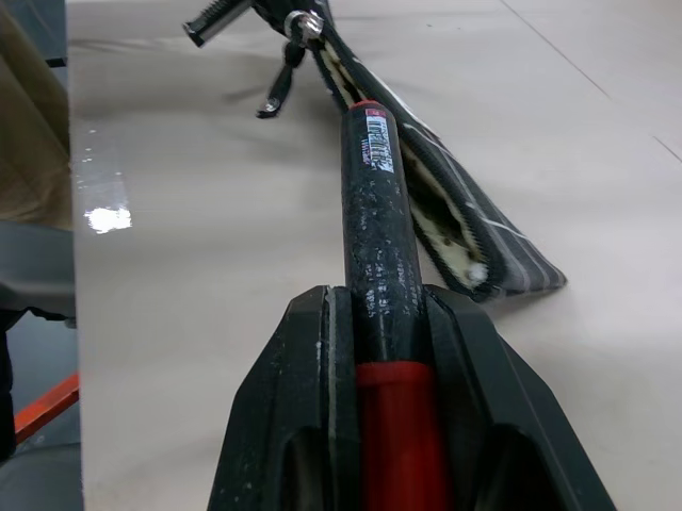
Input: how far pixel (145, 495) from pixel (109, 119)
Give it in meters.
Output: 0.237 m
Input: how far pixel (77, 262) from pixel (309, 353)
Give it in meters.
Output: 0.207 m
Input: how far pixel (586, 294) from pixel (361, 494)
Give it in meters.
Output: 0.212 m
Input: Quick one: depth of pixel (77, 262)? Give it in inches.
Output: 8.8 in
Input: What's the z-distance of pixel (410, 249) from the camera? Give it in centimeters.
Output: 9.7 cm
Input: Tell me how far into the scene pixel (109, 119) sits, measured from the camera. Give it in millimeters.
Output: 286 mm
